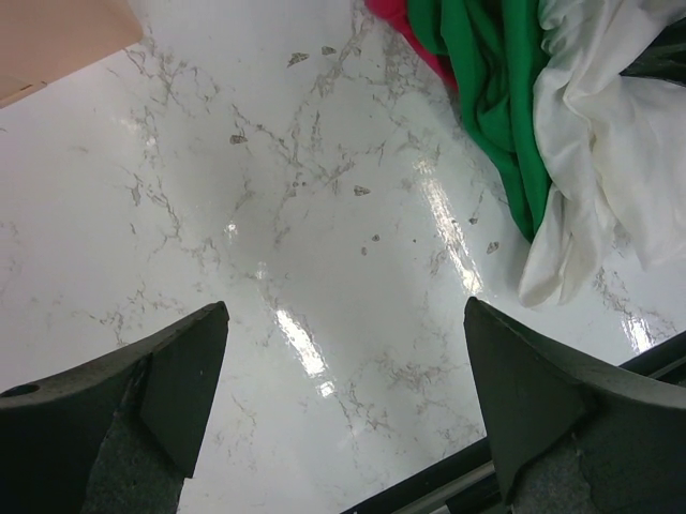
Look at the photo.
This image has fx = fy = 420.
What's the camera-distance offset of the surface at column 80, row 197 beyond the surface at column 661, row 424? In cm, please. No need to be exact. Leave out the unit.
20
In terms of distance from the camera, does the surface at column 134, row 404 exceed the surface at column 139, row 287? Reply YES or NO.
NO
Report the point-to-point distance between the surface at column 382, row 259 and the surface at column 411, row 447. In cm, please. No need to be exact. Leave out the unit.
15
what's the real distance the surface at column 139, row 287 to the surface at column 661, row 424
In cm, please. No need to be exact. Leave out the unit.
28
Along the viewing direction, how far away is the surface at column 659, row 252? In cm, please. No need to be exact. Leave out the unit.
30
